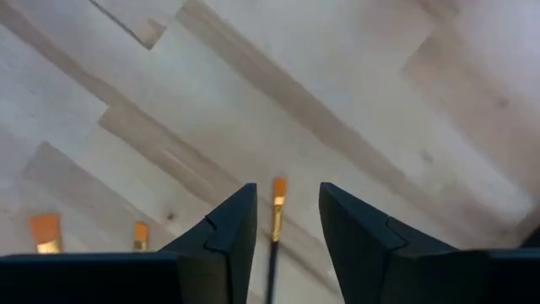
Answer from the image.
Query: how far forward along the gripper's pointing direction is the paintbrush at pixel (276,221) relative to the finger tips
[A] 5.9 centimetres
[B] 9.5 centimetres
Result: A
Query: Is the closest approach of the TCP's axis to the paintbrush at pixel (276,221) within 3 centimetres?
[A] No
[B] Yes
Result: A
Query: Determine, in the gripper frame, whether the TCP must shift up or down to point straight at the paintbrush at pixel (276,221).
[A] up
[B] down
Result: B
